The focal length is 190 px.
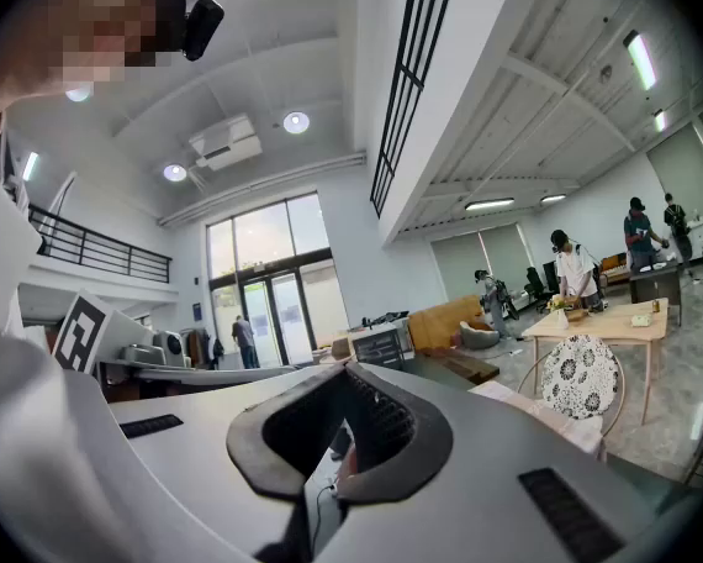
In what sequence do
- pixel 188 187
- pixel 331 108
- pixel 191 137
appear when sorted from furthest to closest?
pixel 188 187 > pixel 331 108 > pixel 191 137

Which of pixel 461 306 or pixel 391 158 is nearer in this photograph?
pixel 391 158

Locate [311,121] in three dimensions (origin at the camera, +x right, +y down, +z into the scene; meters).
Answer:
(-0.898, -3.654, 3.379)

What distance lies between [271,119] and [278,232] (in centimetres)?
265.0

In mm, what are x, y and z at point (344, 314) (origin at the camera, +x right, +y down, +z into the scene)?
(-148, 731, 4118)

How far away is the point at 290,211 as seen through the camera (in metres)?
4.367

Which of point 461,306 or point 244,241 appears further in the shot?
point 244,241

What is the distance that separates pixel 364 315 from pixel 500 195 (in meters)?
3.678

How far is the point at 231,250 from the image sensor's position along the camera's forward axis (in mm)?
4264

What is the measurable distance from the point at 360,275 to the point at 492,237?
3.605 m

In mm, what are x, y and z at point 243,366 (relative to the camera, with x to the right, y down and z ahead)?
(-2351, 1883, 3561)

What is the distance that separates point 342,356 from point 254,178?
14.619 ft

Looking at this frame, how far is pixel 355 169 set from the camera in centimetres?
426.7

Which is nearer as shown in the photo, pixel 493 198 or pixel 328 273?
pixel 493 198

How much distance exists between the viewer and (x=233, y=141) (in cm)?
289.9

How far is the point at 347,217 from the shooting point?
4.133 meters

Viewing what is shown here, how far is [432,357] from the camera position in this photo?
9.986 ft

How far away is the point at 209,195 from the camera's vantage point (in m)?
3.789

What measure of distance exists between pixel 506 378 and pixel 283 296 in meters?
4.349

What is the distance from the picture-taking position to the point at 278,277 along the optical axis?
422.2 cm

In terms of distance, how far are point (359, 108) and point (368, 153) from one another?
1156 mm

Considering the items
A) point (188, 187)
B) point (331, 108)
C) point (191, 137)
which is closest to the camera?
point (191, 137)

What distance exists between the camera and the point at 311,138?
3869 millimetres
